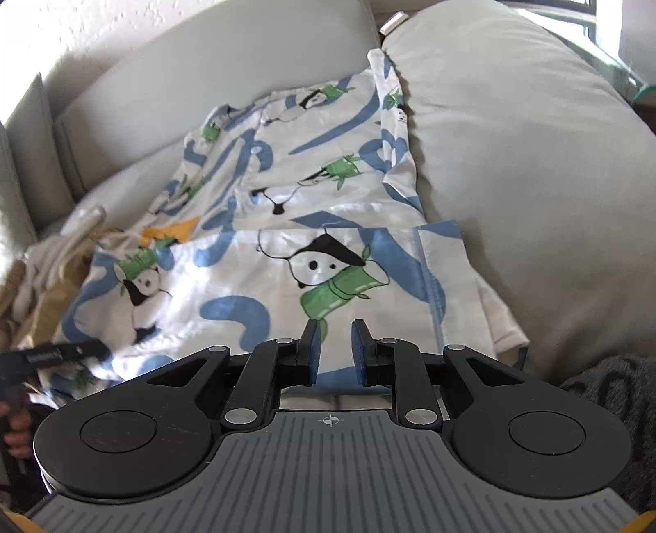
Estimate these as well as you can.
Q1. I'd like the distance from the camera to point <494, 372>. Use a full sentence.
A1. Looking through the camera, point <494, 372> is about 2.8 in away.

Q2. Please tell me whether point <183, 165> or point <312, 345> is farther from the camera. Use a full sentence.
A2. Comparing point <183, 165> with point <312, 345>, the object at greater depth is point <183, 165>.

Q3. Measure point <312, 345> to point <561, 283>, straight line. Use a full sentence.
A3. The real-world distance between point <312, 345> and point <561, 283> is approximately 6.7 in.

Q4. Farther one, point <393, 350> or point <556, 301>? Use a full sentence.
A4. Of the two, point <393, 350> and point <556, 301>, the farther is point <556, 301>.

